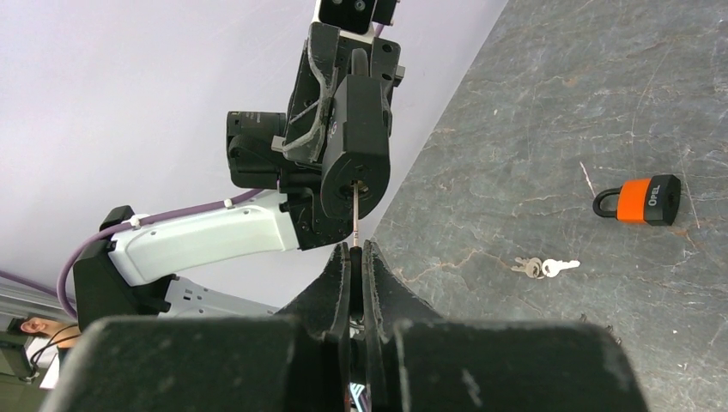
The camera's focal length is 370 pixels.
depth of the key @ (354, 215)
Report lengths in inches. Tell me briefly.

Seen from the camera, the key @ (354, 215) lies at a depth of 7.1 in.

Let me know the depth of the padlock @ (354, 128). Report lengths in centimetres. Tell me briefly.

The depth of the padlock @ (354, 128) is 15.5 cm.

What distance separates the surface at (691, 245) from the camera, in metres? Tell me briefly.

The camera is separated from the surface at (691, 245) by 0.318 m.

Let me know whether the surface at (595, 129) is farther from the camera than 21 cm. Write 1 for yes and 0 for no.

1

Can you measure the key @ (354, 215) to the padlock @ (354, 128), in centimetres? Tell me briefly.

The key @ (354, 215) and the padlock @ (354, 128) sit about 4.4 cm from each other.

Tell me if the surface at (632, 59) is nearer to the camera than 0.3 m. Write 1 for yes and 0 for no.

0

